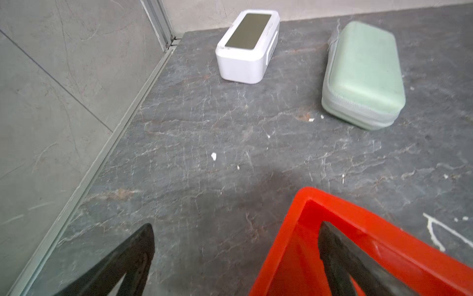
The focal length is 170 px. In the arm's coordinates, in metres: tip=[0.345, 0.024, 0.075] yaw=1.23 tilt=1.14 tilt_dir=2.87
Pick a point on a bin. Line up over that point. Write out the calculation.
Bin: pixel (358, 215)
Spot straight below the gripper: (246, 252)
Offset right in the image: about 0.071 m
Offset up in the image: about 0.009 m
Image right, in the arm's axes = (cos(yaw), sin(yaw)) = (cos(1.23), sin(1.23)) = (0.334, 0.942)
Image up, in the arm's axes = (-sin(yaw), cos(yaw)) = (-0.942, 0.334)
Move = offset right * image right + offset up * image up = 0.071 * (0.334, 0.942) + 0.009 * (-0.942, 0.334) = (0.015, 0.070) m
New position = tip + move = (0.345, 0.024) + (0.015, 0.070) = (0.360, 0.094) m
Distance to move = sqrt(0.015^2 + 0.070^2) = 0.072 m
Lined up before moving (within 0.02 m)? 0.072 >= 0.02, so no
